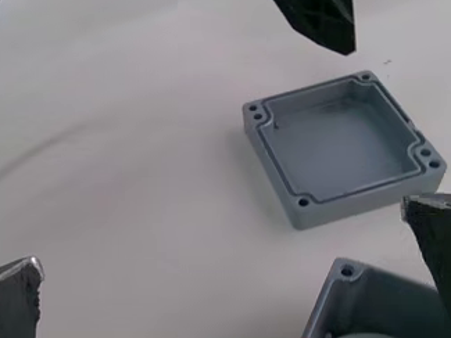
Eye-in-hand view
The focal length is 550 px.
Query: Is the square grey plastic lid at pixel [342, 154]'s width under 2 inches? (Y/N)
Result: N
